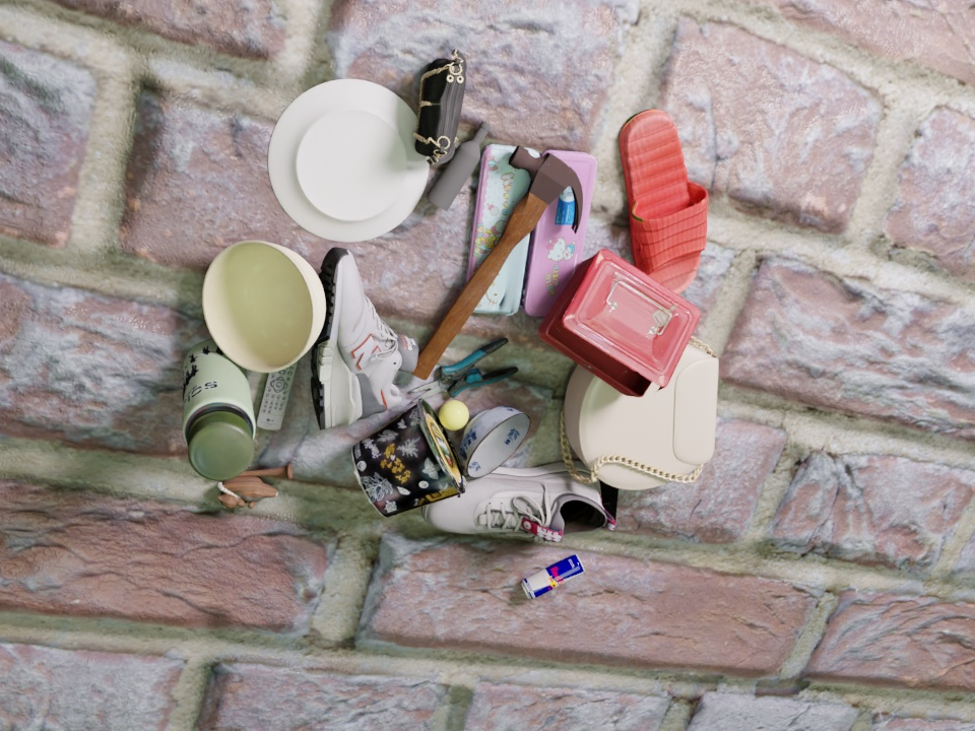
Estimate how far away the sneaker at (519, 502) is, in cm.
127.1
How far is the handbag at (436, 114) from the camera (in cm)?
105.2
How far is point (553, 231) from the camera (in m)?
1.15
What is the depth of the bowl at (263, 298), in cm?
107.9
